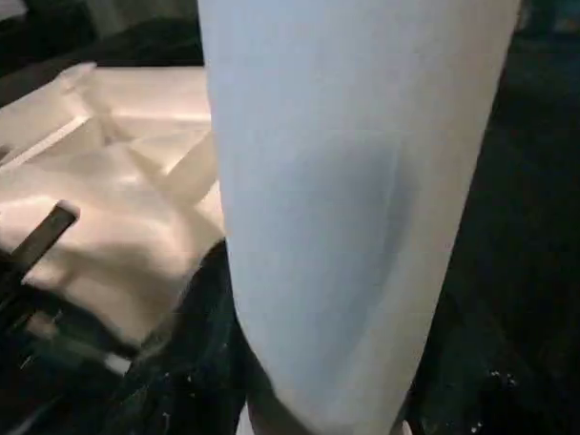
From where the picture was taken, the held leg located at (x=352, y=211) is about 0.05 metres away.
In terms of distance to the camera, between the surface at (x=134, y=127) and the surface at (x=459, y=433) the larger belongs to the surface at (x=134, y=127).
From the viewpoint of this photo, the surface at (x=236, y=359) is 0.07 metres away.
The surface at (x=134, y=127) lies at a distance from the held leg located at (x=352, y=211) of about 0.47 metres.
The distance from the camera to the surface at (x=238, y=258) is 0.06 metres.
